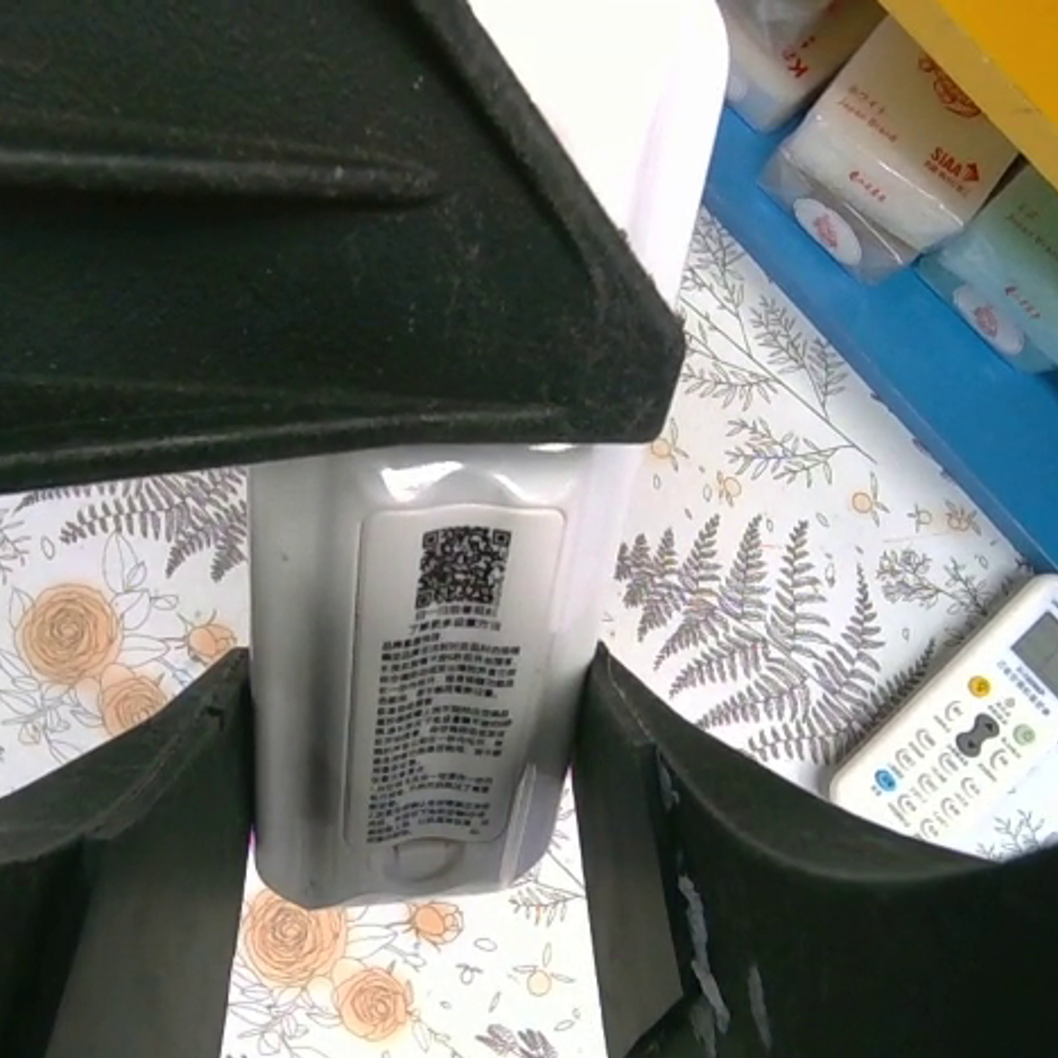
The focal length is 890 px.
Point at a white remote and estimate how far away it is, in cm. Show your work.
Pixel: (1043, 661)
Endpoints: (934, 675), (1029, 770)
Apparent size = √((1029 - 934)² + (770 - 675)²) = 134 px
Physical size ≈ 5.0 cm
Distance from the camera = focal length · physical size / apparent size = 890 · 5.0 / 134 = 33.2 cm
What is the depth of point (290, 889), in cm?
13.5
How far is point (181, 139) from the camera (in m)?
0.066
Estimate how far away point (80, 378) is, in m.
0.073
